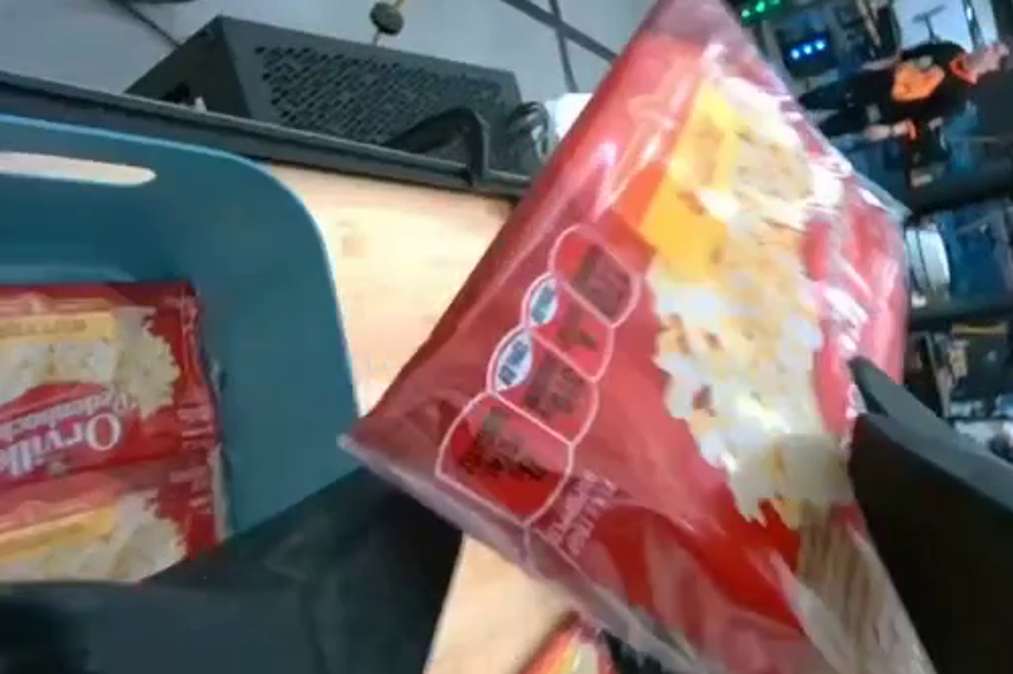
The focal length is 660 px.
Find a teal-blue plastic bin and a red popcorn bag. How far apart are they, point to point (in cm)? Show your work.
Teal-blue plastic bin: pixel (211, 227), depth ≈ 34.1 cm
Red popcorn bag: pixel (80, 395), depth ≈ 31.4 cm
Difference across the image ≈ 9.8 cm
Depth difference = 34.1 − 31.4 = 2.7 cm
Distance = √(difference across the image² + depth difference²) = √(9.8² + 2.7²) = 10.2 cm
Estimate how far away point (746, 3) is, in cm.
481.0
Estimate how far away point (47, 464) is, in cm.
30.2
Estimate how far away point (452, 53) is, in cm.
203.7
